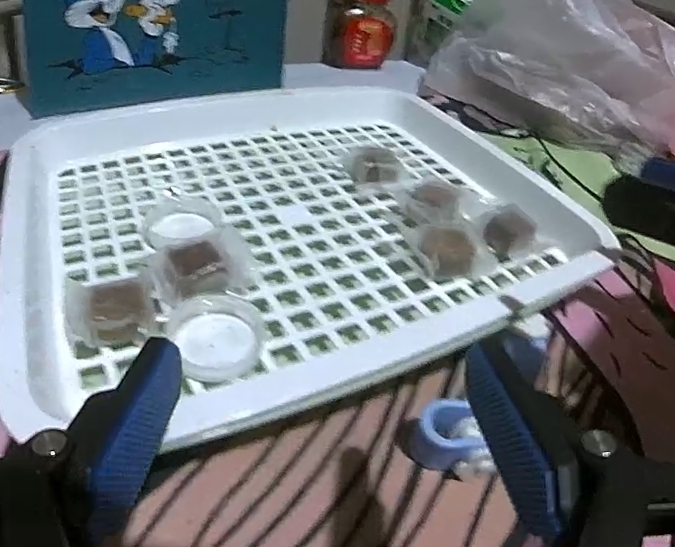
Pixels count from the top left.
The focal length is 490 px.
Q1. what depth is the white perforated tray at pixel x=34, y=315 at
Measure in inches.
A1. I'd estimate 7.1 in.

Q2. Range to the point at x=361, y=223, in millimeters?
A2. 288 mm or so.

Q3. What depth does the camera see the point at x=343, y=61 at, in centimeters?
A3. I'd estimate 56.7 cm.

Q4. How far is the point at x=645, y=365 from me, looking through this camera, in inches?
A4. It's about 9.2 in away.

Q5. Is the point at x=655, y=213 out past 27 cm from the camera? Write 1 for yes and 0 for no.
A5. 0

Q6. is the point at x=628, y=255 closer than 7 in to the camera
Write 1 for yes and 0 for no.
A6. 0

